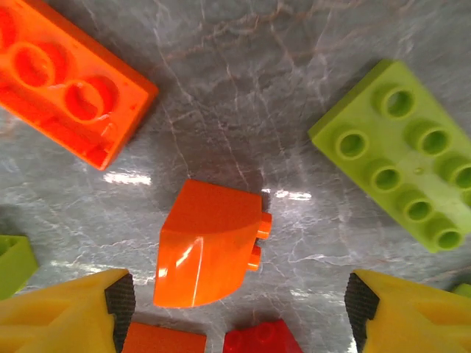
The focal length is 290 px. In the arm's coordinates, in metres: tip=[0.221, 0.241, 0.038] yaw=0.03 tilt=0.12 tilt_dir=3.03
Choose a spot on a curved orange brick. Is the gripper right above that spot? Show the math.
Curved orange brick: at (210, 246)
Spot straight below the gripper: (240, 276)
Error right in the picture ≈ -0.008 m
Error up in the picture ≈ 0.016 m
Picture right, in the arm's axes = (cos(yaw), sin(yaw)) = (cos(0.03), sin(0.03)) = (1.000, 0.030)
Picture up, in the arm's axes = (-sin(yaw), cos(yaw)) = (-0.030, 1.000)
Move = error right × picture right + error up × picture up = -0.008 × (1.000, 0.030) + 0.016 × (-0.030, 1.000) = (-0.008, 0.016) m
Target = tip + move = (0.221, 0.241) + (-0.008, 0.016) = (0.213, 0.257) m
Distance to move = √((-0.008)² + 0.016²) = 0.018 m
Lined up (within 0.02 m)? 0.018 < 0.02, so yes
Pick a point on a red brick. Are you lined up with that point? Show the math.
Red brick: at (261, 342)
Spot straight below the gripper: (240, 276)
Error right in the picture ≈ 0.009 m
Error up in the picture ≈ -0.049 m
Picture right, in the arm's axes = (cos(yaw), sin(yaw)) = (cos(0.03), sin(0.03)) = (1.000, 0.030)
Picture up, in the arm's axes = (-sin(yaw), cos(yaw)) = (-0.030, 1.000)
Move = error right × picture right + error up × picture up = 0.009 × (1.000, 0.030) + (-0.049) × (-0.030, 1.000) = (0.010, -0.049) m
Target = tip + move = (0.221, 0.241) + (0.010, -0.049) = (0.231, 0.192) m
Distance to move = √(0.010² + (-0.049)²) = 0.050 m
Lined up (within 0.02 m)? 0.050 ≥ 0.02, so no
